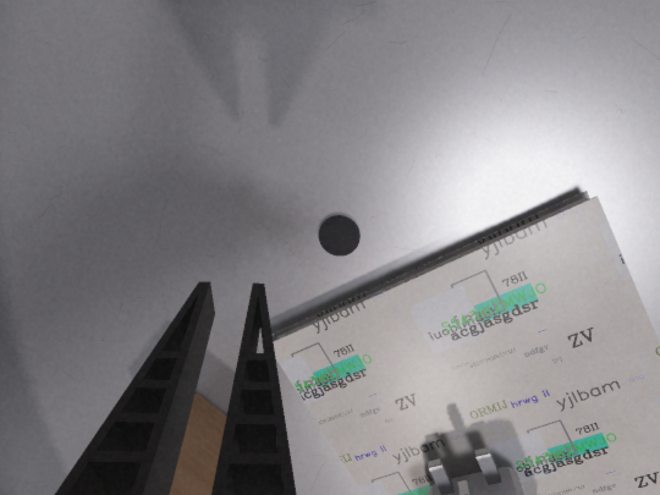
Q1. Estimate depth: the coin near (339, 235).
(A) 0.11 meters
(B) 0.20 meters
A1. (B) 0.20 meters

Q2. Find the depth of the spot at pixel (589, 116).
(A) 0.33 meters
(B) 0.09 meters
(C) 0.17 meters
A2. (C) 0.17 meters

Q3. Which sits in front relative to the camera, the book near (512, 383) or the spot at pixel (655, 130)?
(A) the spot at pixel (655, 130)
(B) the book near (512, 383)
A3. (A) the spot at pixel (655, 130)

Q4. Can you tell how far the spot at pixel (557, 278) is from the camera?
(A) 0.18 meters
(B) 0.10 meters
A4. (A) 0.18 meters

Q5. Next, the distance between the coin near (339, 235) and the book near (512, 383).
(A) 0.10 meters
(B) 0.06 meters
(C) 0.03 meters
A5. (A) 0.10 meters

